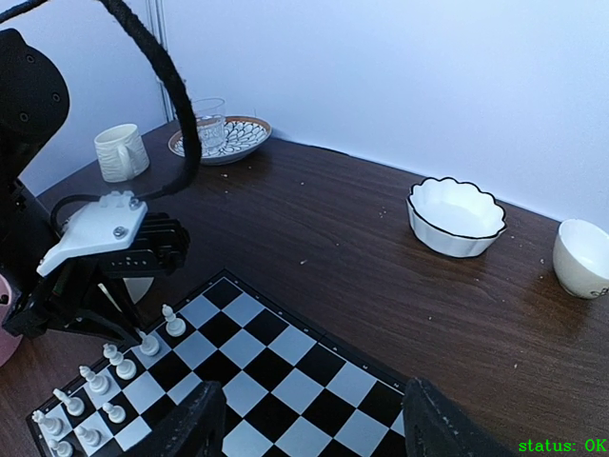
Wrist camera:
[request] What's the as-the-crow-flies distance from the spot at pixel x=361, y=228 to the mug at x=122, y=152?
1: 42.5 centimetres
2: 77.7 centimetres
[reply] 1: 42.5 centimetres
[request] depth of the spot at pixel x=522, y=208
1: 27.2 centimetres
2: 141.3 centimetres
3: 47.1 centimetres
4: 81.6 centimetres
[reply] 3: 47.1 centimetres
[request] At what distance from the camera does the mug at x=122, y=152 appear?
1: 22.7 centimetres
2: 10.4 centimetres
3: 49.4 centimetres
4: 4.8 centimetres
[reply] 3: 49.4 centimetres
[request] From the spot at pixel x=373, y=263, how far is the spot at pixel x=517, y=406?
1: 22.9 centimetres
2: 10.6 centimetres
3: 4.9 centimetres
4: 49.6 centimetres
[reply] 1: 22.9 centimetres
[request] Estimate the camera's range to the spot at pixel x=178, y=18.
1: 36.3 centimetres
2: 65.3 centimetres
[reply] 2: 65.3 centimetres
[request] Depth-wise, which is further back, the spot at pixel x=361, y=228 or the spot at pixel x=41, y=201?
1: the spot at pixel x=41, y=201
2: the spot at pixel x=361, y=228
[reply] 1: the spot at pixel x=41, y=201
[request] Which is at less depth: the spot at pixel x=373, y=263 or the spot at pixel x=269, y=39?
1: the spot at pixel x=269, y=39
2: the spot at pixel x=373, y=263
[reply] 2: the spot at pixel x=373, y=263
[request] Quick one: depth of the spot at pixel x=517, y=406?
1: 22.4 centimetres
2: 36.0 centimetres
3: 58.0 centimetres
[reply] 1: 22.4 centimetres
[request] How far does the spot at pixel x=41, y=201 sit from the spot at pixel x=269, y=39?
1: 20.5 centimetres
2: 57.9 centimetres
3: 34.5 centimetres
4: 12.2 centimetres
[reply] 2: 57.9 centimetres
